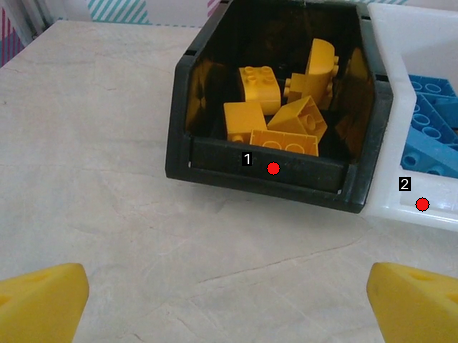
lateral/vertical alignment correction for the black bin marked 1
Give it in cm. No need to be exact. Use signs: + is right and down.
[3, 0]

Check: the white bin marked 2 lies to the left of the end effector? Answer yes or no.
no

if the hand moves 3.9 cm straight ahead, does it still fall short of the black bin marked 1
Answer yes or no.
yes

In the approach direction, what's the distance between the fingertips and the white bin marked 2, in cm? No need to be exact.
6

